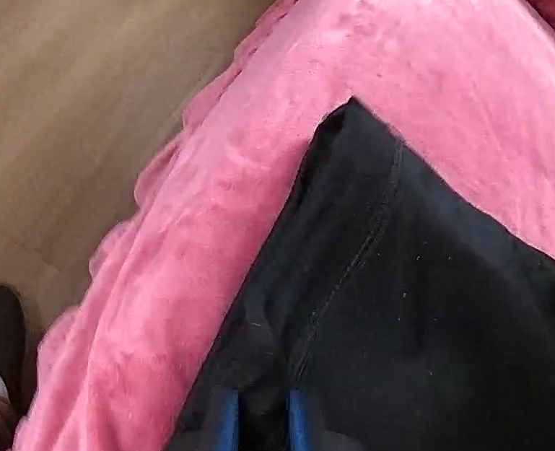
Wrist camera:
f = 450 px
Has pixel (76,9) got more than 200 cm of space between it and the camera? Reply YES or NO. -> NO.
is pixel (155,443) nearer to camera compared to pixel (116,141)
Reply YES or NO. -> YES.
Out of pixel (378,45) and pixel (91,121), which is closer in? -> Pixel (378,45).
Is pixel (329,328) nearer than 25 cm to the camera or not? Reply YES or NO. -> YES.
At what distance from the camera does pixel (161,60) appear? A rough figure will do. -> 81 cm.
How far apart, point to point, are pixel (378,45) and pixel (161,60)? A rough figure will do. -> 61 cm.
